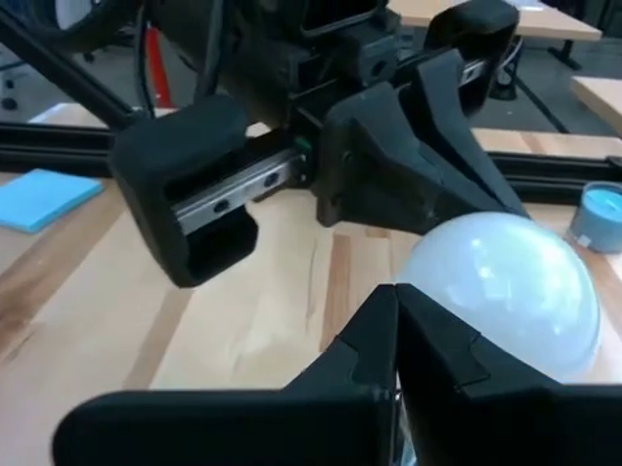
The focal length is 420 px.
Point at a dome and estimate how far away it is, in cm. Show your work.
Location: (511, 291)
Edges: (433, 229), (599, 336)
Apparent span = sqrt((599 - 433)**2 + (336 - 229)**2) = 197 px
Actual span ~ 5.6 cm
Distance from the camera = focal length * actual span / apparent span = 420 * 5.6 / 197 = 11.9 cm
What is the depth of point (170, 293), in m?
0.289
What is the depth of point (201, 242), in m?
0.150
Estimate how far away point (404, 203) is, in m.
0.158
